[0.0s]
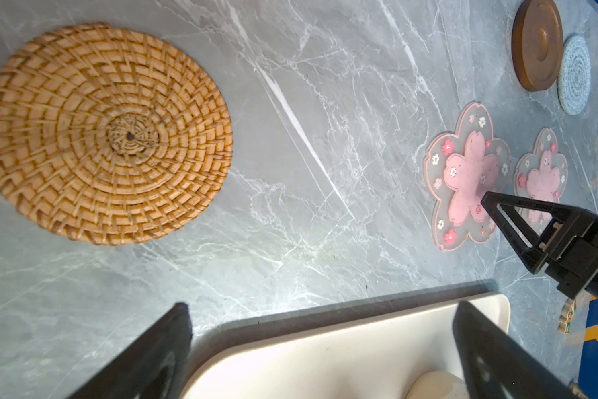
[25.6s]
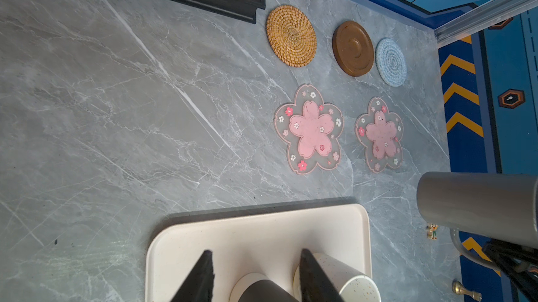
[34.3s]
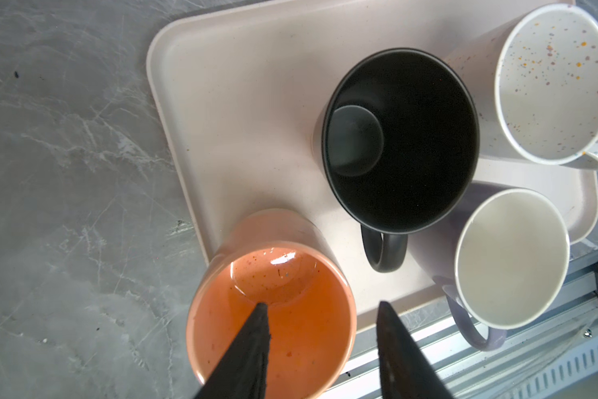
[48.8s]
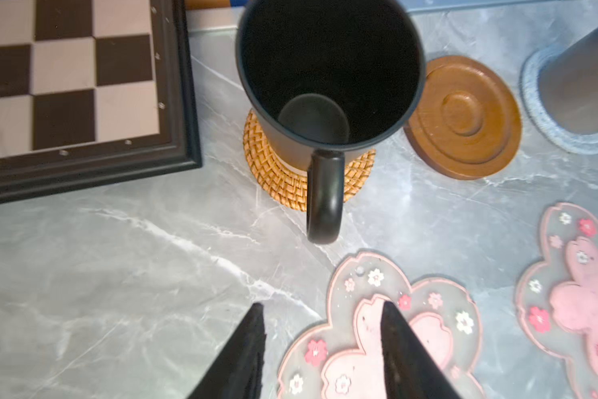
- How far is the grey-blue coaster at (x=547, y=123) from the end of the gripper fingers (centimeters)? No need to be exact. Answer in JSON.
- {"estimate_cm": 28}
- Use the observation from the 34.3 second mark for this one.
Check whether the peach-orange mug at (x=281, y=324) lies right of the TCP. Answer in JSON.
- {"estimate": false}
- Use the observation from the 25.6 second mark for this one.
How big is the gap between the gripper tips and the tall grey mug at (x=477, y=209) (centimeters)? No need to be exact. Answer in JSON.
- {"estimate_cm": 33}
